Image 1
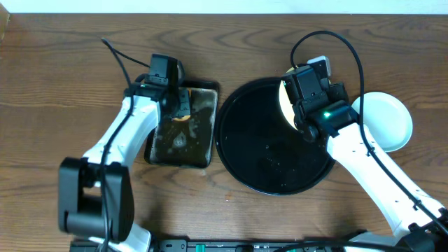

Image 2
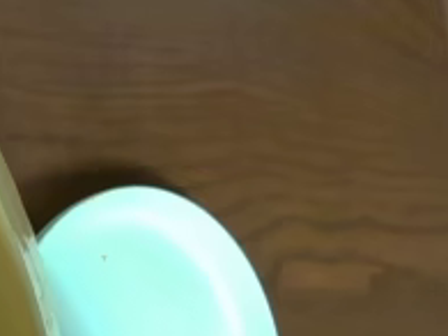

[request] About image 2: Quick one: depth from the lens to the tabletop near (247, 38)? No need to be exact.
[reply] about 19 in
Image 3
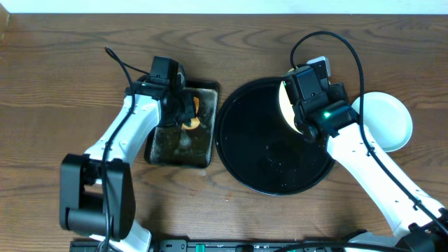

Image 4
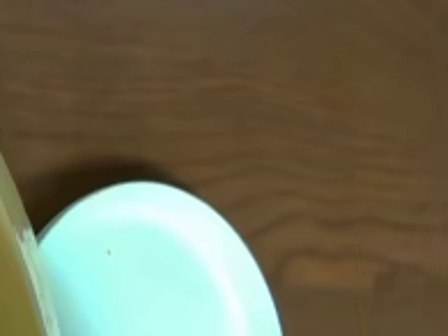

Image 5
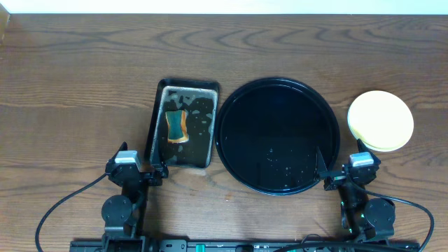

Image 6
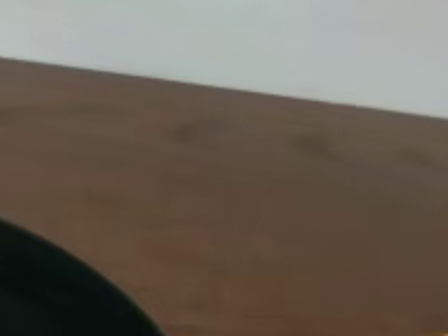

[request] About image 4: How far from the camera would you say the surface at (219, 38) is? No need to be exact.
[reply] about 18 in
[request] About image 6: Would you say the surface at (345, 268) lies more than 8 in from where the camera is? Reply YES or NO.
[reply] YES
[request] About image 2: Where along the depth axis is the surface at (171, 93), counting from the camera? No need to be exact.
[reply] about 17 in
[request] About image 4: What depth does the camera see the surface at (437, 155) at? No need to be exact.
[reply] about 26 in
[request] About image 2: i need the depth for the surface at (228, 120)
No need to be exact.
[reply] about 18 in
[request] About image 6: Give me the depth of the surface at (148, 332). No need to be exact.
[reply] about 13 in
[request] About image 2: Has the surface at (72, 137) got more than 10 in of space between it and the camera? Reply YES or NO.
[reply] YES
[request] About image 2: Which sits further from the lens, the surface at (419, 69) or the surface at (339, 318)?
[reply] the surface at (419, 69)
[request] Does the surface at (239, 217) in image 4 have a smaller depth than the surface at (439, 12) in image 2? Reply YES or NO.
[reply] YES
